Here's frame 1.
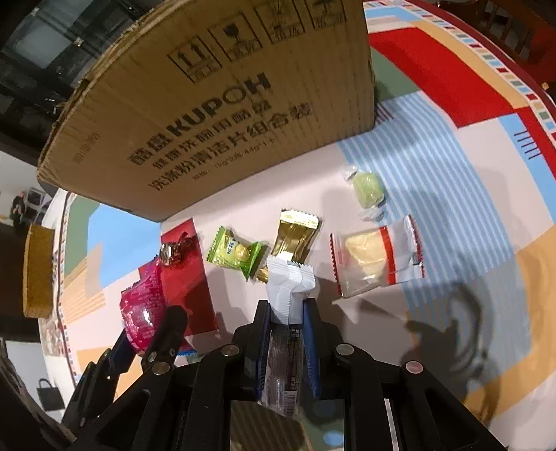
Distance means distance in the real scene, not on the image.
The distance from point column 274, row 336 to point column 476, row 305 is 139mm.
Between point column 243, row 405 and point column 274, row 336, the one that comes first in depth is point column 274, row 336.
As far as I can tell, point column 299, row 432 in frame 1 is 125mm from the camera.
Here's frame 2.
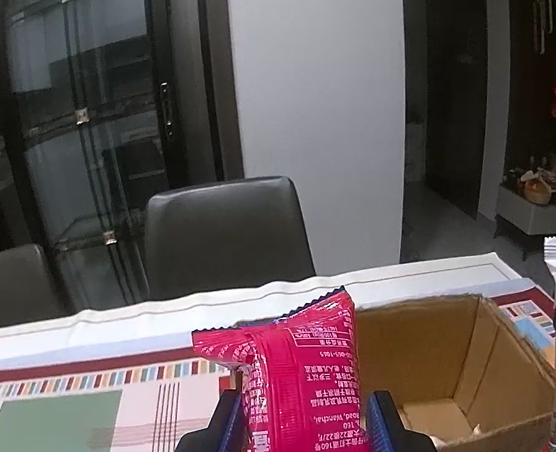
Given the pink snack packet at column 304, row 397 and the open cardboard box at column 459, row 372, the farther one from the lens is the open cardboard box.
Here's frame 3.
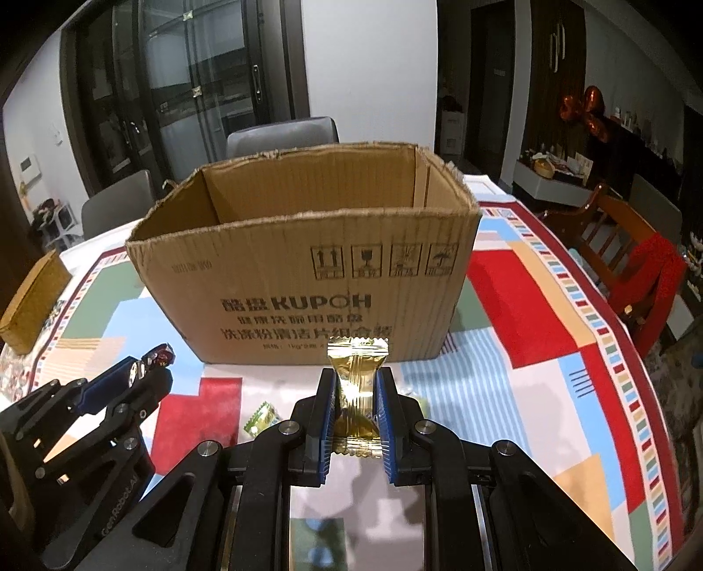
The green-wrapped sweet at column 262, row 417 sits 197mm from the camera.
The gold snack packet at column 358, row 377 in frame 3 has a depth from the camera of 114mm.
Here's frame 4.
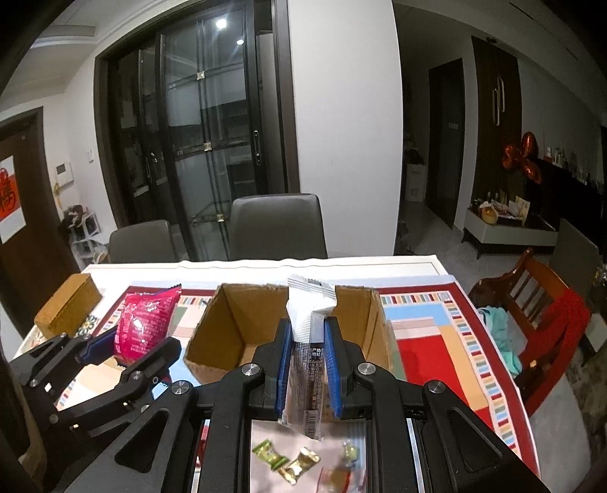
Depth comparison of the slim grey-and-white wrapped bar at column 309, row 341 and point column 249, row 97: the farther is point column 249, row 97.
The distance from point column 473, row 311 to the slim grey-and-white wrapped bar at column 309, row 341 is 511mm.
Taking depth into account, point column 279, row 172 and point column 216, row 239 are 711mm apart.
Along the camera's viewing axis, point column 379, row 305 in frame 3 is 175mm out.
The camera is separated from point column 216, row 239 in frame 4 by 1666mm.
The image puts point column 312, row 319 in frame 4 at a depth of 113mm.
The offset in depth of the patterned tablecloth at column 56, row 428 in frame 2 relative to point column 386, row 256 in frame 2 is -1141mm.
